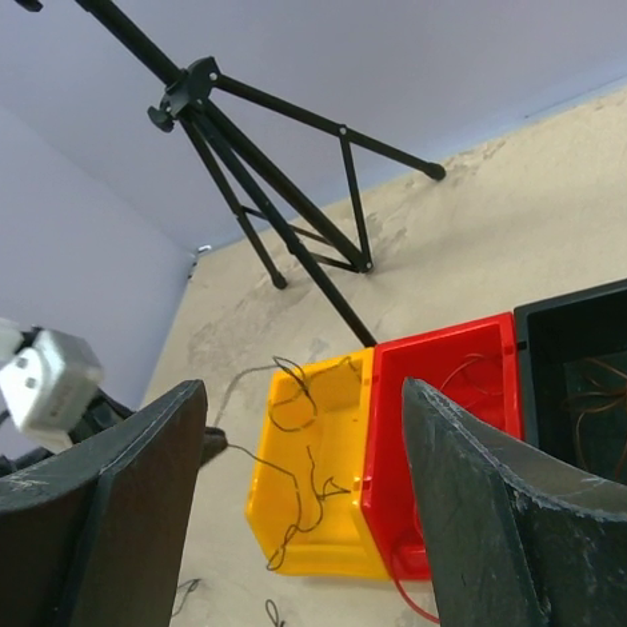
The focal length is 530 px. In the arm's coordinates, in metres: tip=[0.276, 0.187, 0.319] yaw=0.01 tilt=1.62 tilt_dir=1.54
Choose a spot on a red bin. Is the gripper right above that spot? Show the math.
Red bin: pixel (468, 360)
Spot straight below the gripper: (622, 614)
Error right in the image ≈ -0.032 m
Error up in the image ≈ 0.183 m
Image right, in the arm's axes = (cos(yaw), sin(yaw)) = (cos(0.01), sin(0.01)) = (1.000, 0.010)
Image up, in the arm's axes = (-sin(yaw), cos(yaw)) = (-0.010, 1.000)
Move = error right × image right + error up × image up = -0.032 × (1.000, 0.010) + 0.183 × (-0.010, 1.000) = (-0.034, 0.183) m
New position = tip + move = (0.276, 0.187) + (-0.034, 0.183) = (0.242, 0.370) m
Distance to move = √((-0.034)² + 0.183²) = 0.186 m
Lined up (within 0.02 m)? 0.186 ≥ 0.02, so no
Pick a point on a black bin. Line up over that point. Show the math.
Black bin: pixel (619, 356)
Spot straight below the gripper: (622, 614)
Error right in the image ≈ 0.065 m
Error up in the image ≈ 0.161 m
Image right, in the arm's axes = (cos(yaw), sin(yaw)) = (cos(0.01), sin(0.01)) = (1.000, 0.010)
Image up, in the arm's axes = (-sin(yaw), cos(yaw)) = (-0.010, 1.000)
Move = error right × image right + error up × image up = 0.065 × (1.000, 0.010) + 0.161 × (-0.010, 1.000) = (0.063, 0.162) m
New position = tip + move = (0.276, 0.187) + (0.063, 0.162) = (0.339, 0.349) m
Distance to move = √(0.063² + 0.162²) = 0.174 m
Lined up before the move (within 0.02 m)? 0.174 ≥ 0.02, so no
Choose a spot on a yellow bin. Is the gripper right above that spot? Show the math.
Yellow bin: pixel (316, 412)
Spot straight below the gripper: (622, 614)
Error right in the image ≈ -0.210 m
Error up in the image ≈ 0.223 m
Image right, in the arm's axes = (cos(yaw), sin(yaw)) = (cos(0.01), sin(0.01)) = (1.000, 0.010)
Image up, in the arm's axes = (-sin(yaw), cos(yaw)) = (-0.010, 1.000)
Move = error right × image right + error up × image up = -0.210 × (1.000, 0.010) + 0.223 × (-0.010, 1.000) = (-0.212, 0.221) m
New position = tip + move = (0.276, 0.187) + (-0.212, 0.221) = (0.064, 0.408) m
Distance to move = √((-0.212)² + 0.221²) = 0.306 m
Lined up (within 0.02 m)? 0.306 ≥ 0.02, so no
